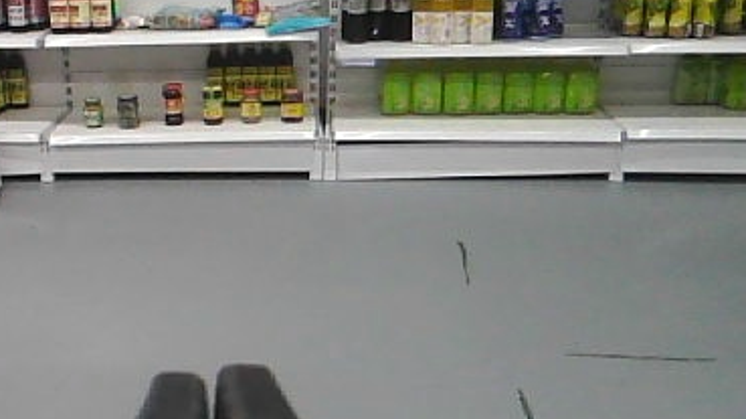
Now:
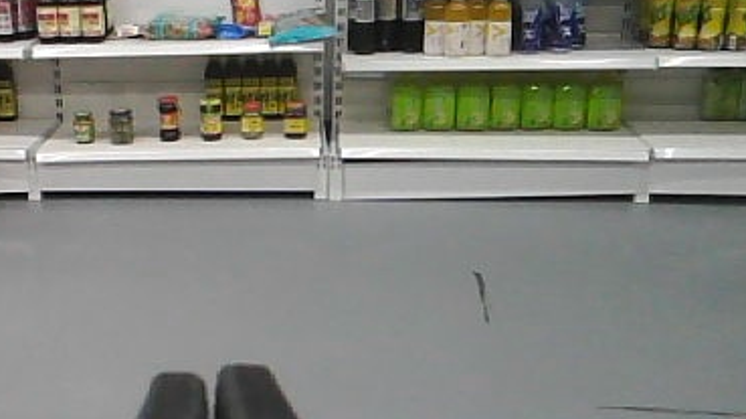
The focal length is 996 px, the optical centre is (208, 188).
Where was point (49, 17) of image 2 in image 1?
[60, 9]
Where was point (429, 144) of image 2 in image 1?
[418, 127]
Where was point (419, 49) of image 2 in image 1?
[408, 38]
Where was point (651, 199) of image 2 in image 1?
[625, 177]
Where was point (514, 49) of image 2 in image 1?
[496, 38]
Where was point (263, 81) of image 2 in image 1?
[262, 70]
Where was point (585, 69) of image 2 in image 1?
[563, 56]
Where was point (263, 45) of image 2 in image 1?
[261, 35]
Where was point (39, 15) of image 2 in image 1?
[51, 7]
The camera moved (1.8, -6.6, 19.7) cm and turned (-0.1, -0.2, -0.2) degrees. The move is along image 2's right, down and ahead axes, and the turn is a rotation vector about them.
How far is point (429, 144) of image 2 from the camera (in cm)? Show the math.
Same point in image 1: (418, 127)
Lens distortion: small
Without the rotation = (418, 127) rotated by (0.1, 0.2, 0.2) degrees = (422, 126)
Disparity in y = 126 - 144 = -18 px
Pixels from centre = 126 - 188 = -62 px
Depth = (focal length * move down - pixels from centre * move ahead) / disparity = (996 * (-6.6) - (-62) * 19.7) / (-18) = (-6573.6 - (-1221.4)) / (-18) = -5352.2 / (-18) = 297.3 cm
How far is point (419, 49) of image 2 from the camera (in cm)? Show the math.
Same point in image 1: (408, 38)
Lens distortion: small
Without the rotation = (408, 38) rotated by (0.1, 0.2, 0.2) degrees = (412, 37)
Disparity in y = 37 - 49 = -12 px
Pixels from centre = 37 - 188 = -151 px
Depth = (focal length * move down - pixels from centre * move ahead) / disparity = (996 * (-6.6) - (-151) * 19.7) / (-12) = (-6573.6 - (-2974.7)) / (-12) = -3598.9 / (-12) = 299.9 cm
